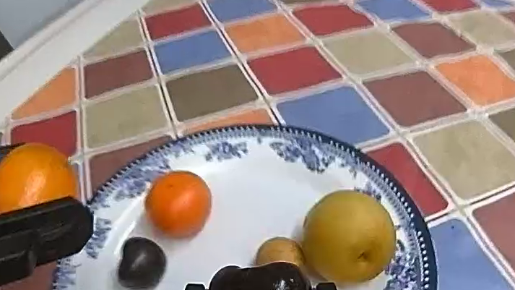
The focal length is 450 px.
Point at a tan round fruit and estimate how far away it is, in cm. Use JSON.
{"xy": [351, 235], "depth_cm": 21.3}
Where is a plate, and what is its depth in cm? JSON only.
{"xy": [266, 176], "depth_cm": 29.3}
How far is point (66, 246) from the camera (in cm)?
12.2
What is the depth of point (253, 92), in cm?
36.6
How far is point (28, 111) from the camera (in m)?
0.385
